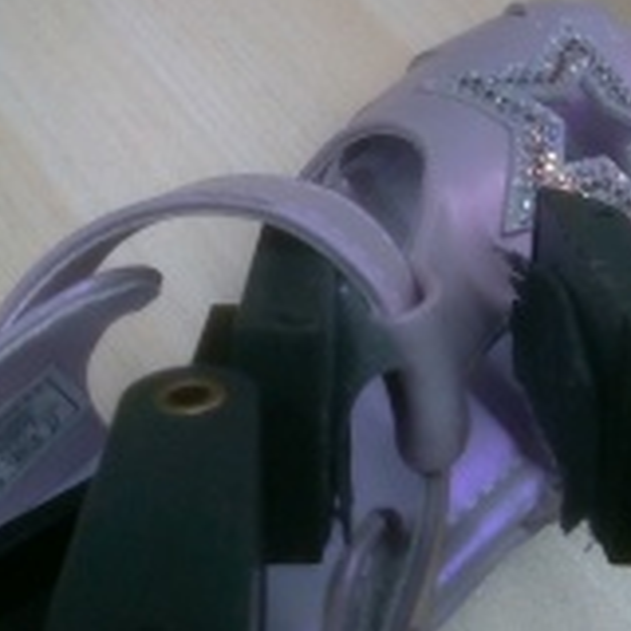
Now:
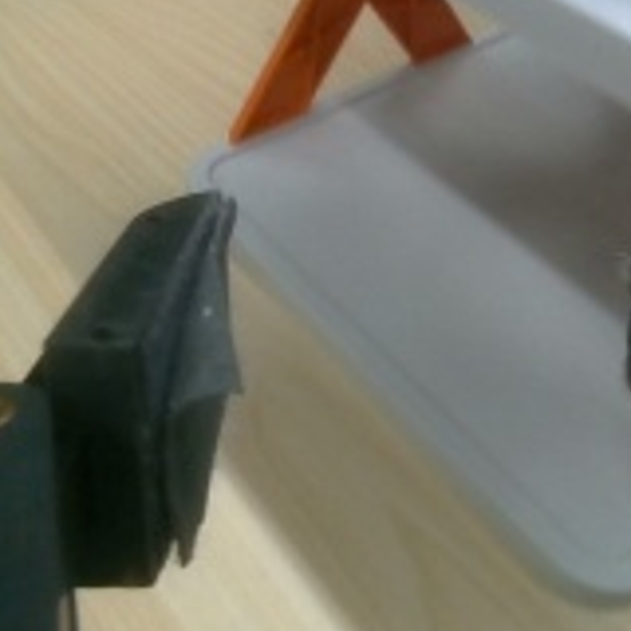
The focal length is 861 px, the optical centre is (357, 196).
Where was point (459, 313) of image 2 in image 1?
out of view
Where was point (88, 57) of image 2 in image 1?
out of view
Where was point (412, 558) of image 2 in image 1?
out of view
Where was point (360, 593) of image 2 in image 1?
out of view
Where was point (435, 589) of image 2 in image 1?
out of view
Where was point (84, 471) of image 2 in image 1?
on the gripper
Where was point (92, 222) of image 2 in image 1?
out of view
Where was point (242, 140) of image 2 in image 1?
out of view
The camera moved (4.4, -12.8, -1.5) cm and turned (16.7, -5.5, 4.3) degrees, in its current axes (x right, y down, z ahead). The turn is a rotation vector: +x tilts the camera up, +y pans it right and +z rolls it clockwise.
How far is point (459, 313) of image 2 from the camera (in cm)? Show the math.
Same point in image 1: out of view, so can't triangulate
Depth by eye ≈ 31.3 cm
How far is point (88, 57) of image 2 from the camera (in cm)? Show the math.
Same point in image 1: out of view, so can't triangulate
Depth by eye ≈ 43.2 cm
